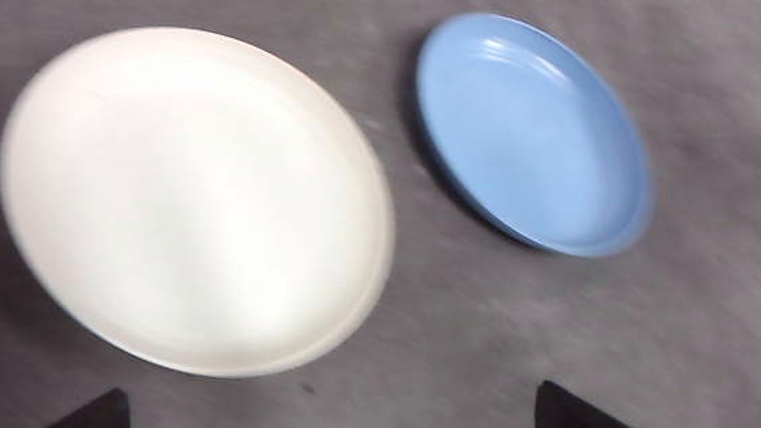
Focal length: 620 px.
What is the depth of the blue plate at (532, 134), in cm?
44.8
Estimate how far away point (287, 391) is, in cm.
32.6
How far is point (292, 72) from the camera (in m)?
0.388
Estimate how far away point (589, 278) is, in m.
0.450
